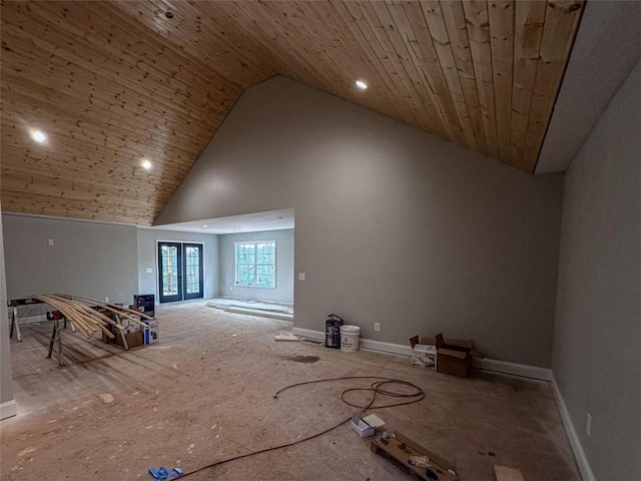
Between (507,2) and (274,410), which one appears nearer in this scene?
(507,2)

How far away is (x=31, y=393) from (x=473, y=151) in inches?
235

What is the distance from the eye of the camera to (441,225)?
4.06 m

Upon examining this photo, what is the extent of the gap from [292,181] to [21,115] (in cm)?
421

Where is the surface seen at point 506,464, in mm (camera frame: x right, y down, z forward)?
(1332, 1605, 2070)

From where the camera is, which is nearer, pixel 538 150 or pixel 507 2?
pixel 507 2

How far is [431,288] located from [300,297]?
7.60ft

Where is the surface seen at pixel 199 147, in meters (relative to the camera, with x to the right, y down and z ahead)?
(-2.80, -2.15, 6.71)

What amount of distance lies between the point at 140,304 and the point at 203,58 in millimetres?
4784

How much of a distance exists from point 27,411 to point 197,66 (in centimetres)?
519

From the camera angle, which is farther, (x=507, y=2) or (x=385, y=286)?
(x=385, y=286)

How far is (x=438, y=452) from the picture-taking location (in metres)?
2.19

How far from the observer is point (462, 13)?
154 centimetres

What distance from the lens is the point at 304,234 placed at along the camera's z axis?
5.25m

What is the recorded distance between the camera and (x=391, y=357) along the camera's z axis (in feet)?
14.0

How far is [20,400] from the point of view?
2.99m

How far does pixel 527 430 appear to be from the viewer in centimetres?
248

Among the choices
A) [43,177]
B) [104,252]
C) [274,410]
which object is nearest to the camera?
[274,410]

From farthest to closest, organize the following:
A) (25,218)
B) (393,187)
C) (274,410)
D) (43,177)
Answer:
(25,218)
(43,177)
(393,187)
(274,410)

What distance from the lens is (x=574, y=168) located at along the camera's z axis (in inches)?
114

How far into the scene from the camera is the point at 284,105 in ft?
18.0

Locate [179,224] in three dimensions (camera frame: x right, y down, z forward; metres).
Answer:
(-3.76, -0.42, 7.72)

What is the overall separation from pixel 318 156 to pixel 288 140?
30.3 inches
